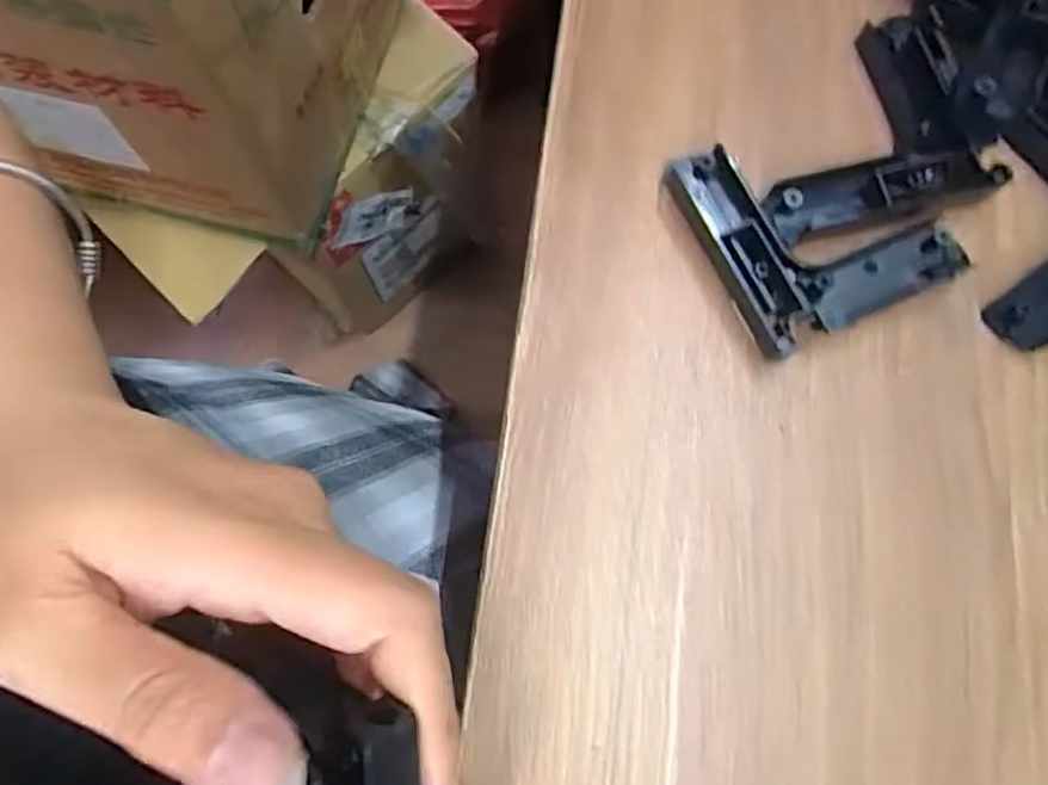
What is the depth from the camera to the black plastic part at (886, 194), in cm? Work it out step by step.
Edge pixels: (772, 226), (1003, 163)
Real size across the line of sight ≈ 7.8 cm
Size in pixels = √((1003 - 772)² + (226 - 163)²) = 239 px
Focal length ≈ 710 px
Distance = focal length · real size / size in pixels = 710 · 7.8 / 239 = 23.2 cm
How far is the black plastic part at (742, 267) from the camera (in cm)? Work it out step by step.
Edge pixels: (682, 156), (794, 350)
Real size across the line of sight ≈ 7.1 cm
Size in pixels = √((794 - 682)² + (350 - 156)²) = 224 px
Distance = focal length · real size / size in pixels = 710 · 7.1 / 224 = 22.5 cm
